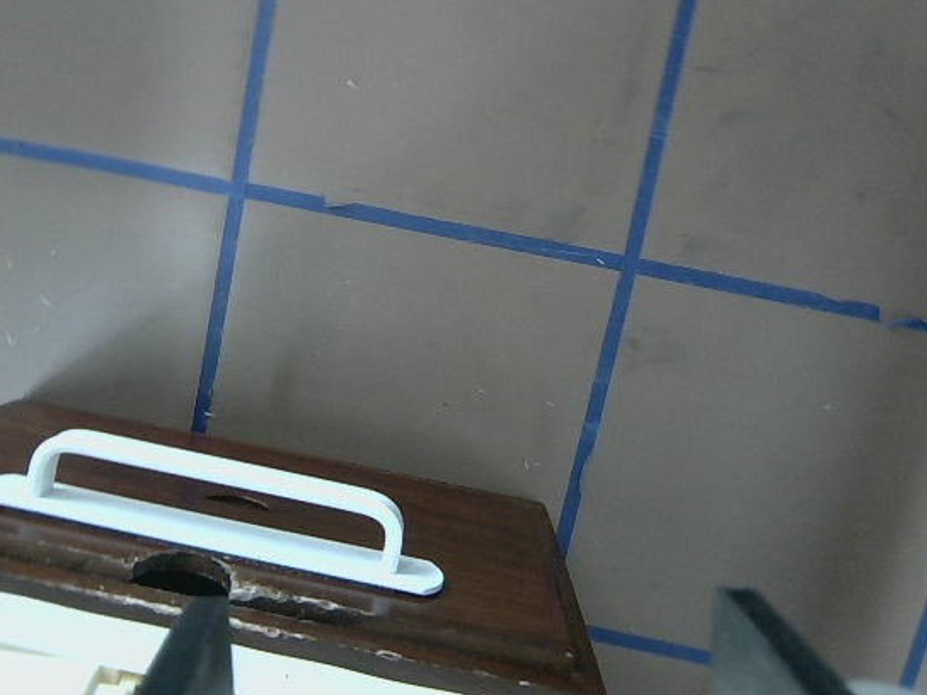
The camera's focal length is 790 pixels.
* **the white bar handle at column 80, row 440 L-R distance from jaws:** Left by 156 millimeters.
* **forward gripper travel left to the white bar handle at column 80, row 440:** 187 millimeters.
